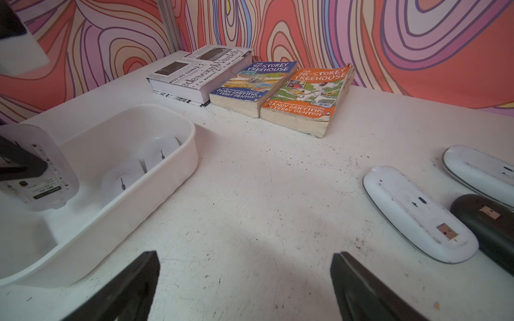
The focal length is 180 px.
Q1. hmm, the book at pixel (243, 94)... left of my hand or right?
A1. Left

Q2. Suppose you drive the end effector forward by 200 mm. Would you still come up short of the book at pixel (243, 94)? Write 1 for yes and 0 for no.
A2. 1

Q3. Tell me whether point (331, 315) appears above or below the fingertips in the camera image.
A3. Below

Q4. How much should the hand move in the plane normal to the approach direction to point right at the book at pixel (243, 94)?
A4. 13 mm to the left, 33 mm up

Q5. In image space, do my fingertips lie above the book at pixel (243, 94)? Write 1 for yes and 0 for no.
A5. 0

